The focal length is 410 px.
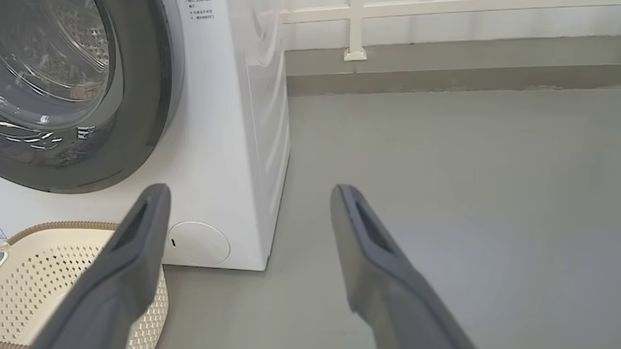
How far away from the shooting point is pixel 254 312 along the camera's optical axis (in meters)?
0.629

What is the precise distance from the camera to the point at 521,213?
0.799 meters

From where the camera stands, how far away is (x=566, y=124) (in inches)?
41.11

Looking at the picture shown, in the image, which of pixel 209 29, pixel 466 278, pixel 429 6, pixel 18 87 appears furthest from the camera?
pixel 429 6

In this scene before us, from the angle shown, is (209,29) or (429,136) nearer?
(209,29)

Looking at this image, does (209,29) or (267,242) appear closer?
(209,29)

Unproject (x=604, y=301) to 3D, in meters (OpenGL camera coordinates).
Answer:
(0.398, -0.172, -0.645)

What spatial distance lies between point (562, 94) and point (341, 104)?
22.48 inches

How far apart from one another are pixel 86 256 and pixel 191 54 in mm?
401

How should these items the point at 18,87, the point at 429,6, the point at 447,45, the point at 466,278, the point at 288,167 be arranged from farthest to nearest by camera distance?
the point at 447,45, the point at 429,6, the point at 288,167, the point at 466,278, the point at 18,87

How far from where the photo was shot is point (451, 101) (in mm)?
1182

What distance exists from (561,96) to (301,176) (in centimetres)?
74.8

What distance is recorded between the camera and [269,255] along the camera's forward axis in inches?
27.34

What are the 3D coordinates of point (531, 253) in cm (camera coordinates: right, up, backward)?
(34.1, -12.1, -72.1)

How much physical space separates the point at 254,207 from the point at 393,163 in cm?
44.2

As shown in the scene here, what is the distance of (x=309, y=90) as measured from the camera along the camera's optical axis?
1242 mm

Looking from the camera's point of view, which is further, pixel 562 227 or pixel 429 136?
pixel 429 136

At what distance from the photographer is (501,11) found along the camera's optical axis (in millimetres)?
1197

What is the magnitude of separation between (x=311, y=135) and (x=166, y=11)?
0.682 m

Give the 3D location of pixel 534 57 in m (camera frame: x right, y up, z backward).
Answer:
(0.624, 0.334, -1.233)

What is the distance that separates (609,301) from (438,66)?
752 mm

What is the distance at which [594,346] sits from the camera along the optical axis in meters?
0.591

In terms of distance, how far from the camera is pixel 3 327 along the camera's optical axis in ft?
1.840
